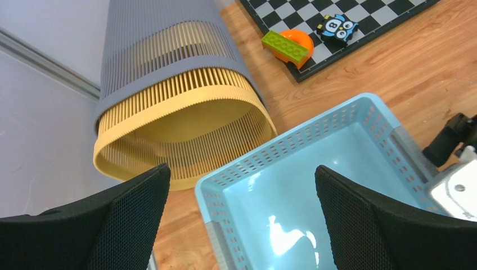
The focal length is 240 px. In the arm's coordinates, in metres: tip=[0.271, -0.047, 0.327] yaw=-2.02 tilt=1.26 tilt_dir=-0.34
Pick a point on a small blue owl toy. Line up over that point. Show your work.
Small blue owl toy: pixel (335, 28)
Where the gripper would land: (295, 209)
Offset right in the picture ≈ 0.100 m
Offset up in the picture ≈ 0.338 m
Picture right, in the arm's axes = (cos(yaw), sin(yaw)) = (cos(-2.02), sin(-2.02)) = (-0.434, -0.901)
Picture up, in the arm's axes = (-sin(yaw), cos(yaw)) = (0.901, -0.434)
Move = offset right × picture right + offset up × picture up = 0.100 × (-0.434, -0.901) + 0.338 × (0.901, -0.434) = (0.261, -0.237) m
Target = tip + move = (0.271, -0.047) + (0.261, -0.237) = (0.532, -0.284) m
Distance to move = √(0.261² + (-0.237)²) = 0.353 m
Lined up to begin with (within 0.02 m)? 0.353 ≥ 0.02, so no
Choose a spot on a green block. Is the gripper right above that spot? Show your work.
Green block: pixel (285, 45)
Where the gripper would land: (295, 209)
Offset right in the picture ≈ 0.003 m
Offset up in the picture ≈ 0.312 m
Picture right, in the arm's axes = (cos(yaw), sin(yaw)) = (cos(-2.02), sin(-2.02)) = (-0.434, -0.901)
Picture up, in the arm's axes = (-sin(yaw), cos(yaw)) = (0.901, -0.434)
Move = offset right × picture right + offset up × picture up = 0.003 × (-0.434, -0.901) + 0.312 × (0.901, -0.434) = (0.280, -0.138) m
Target = tip + move = (0.271, -0.047) + (0.280, -0.138) = (0.551, -0.185) m
Distance to move = √(0.280² + (-0.138)²) = 0.312 m
Lined up (within 0.02 m)? 0.312 ≥ 0.02, so no
